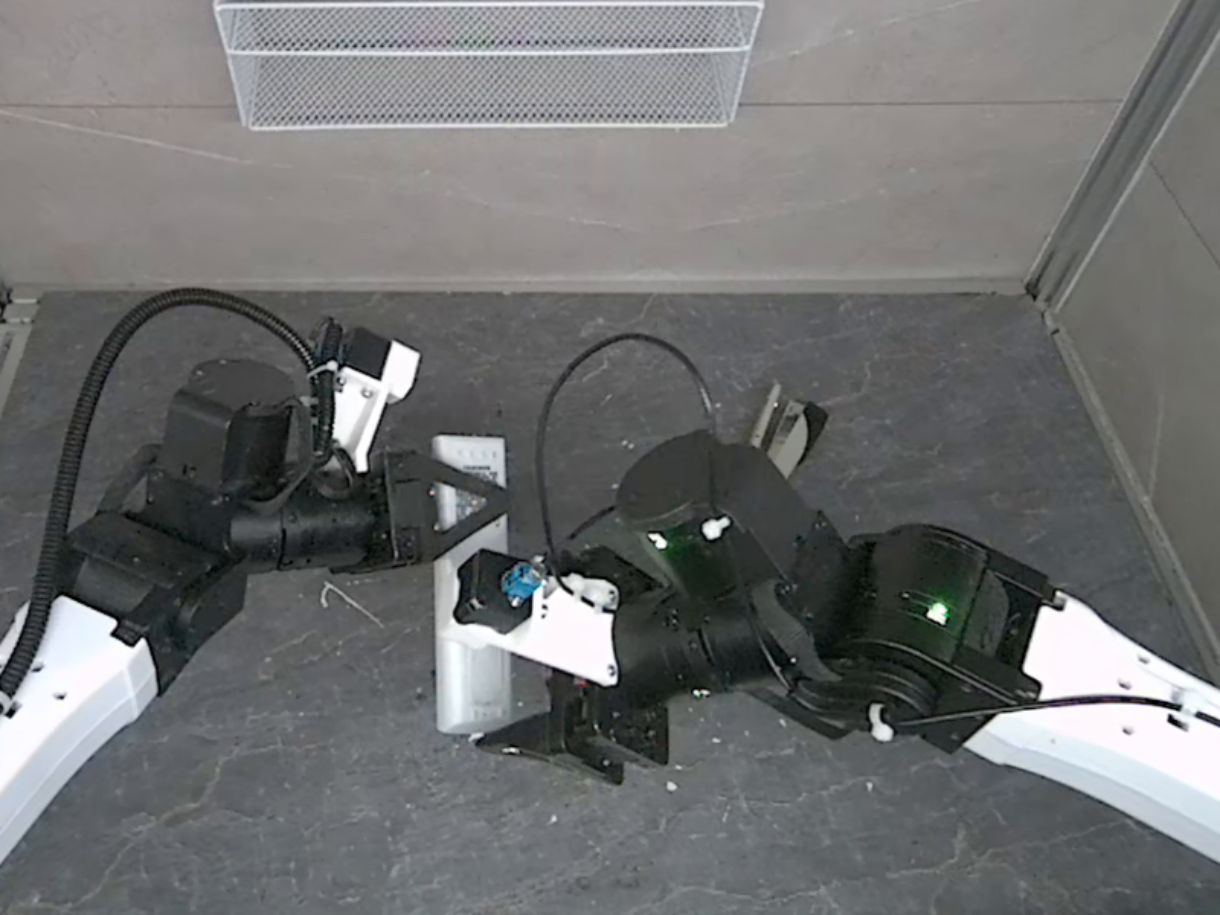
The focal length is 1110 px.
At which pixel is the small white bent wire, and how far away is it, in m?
(327, 584), 0.999 m
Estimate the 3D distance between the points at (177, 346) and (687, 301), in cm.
55.3
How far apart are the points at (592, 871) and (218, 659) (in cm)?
35.5
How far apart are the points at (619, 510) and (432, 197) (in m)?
0.72
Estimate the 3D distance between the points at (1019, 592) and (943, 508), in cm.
64.0
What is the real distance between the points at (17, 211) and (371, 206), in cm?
38.1
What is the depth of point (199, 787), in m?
0.89
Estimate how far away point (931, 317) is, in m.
1.21
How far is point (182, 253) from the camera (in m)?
1.23
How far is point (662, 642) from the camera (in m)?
0.54
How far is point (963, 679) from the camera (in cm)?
43.2
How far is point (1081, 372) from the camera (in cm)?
122.3
